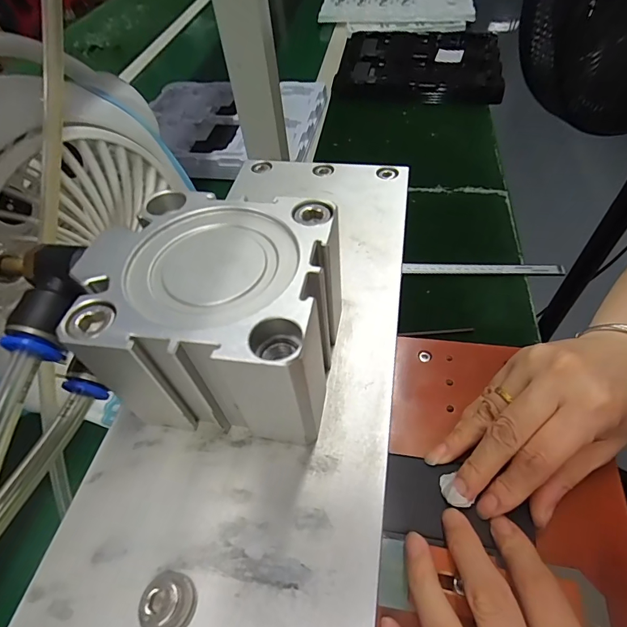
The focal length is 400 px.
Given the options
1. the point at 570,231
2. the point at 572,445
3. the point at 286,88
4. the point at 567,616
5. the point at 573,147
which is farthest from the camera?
the point at 286,88

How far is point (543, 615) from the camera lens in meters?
0.151

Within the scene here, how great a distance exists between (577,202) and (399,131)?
310mm

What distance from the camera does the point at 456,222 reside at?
56.5 cm

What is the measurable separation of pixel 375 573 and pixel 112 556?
62mm

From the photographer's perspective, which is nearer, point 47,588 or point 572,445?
point 47,588

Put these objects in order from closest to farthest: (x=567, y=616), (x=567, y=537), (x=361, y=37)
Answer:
(x=567, y=616) < (x=567, y=537) < (x=361, y=37)

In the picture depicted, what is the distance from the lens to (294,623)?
0.263ft

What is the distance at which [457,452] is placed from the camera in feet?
0.714

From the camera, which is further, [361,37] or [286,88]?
[361,37]

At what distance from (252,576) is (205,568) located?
0.011 m

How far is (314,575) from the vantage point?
85 millimetres

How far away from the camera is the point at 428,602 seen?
159 mm

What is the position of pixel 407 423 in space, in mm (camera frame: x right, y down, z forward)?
(61, 71, 244)

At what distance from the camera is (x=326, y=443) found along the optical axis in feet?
0.346

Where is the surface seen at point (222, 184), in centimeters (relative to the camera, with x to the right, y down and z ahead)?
(-14.0, -20.0, 65.3)

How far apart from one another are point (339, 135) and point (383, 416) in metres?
0.682

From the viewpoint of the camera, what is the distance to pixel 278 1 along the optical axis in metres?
1.855

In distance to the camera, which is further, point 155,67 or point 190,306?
point 155,67

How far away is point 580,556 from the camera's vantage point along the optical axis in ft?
0.659

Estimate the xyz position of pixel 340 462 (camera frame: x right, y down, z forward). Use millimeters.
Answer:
(8, 40, 102)

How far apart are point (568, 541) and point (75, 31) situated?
1.450 metres

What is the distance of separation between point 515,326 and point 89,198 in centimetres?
41.2
